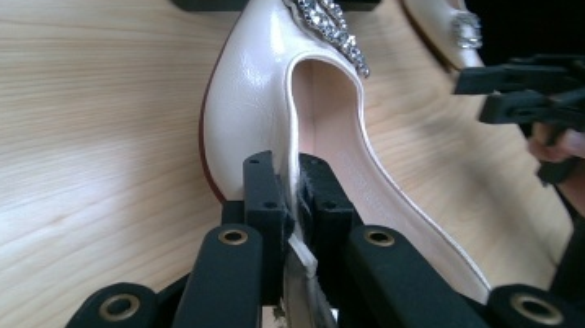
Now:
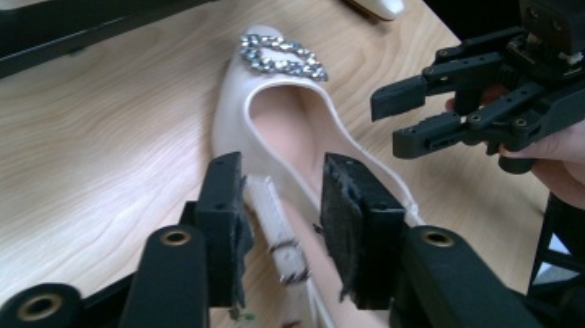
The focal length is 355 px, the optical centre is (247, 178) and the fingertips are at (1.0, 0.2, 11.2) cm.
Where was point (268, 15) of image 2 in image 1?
[373, 36]
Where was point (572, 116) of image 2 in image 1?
out of view
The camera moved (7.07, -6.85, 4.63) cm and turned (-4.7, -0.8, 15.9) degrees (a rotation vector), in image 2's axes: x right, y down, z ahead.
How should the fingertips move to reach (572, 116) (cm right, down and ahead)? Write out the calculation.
Same point in image 1: out of view, so can't triangulate
Depth ~ 20.5 cm
Right of the camera ~ 19.0 cm
Down from the camera ~ -3.6 cm
From the fingertips = (right, down, depth) - fingertips = (19.0, -3.6, 20.5) - (1.0, 0.2, 11.2) = (18.0, -3.8, 9.3) cm
If I closed now, would that point be between the fingertips? no
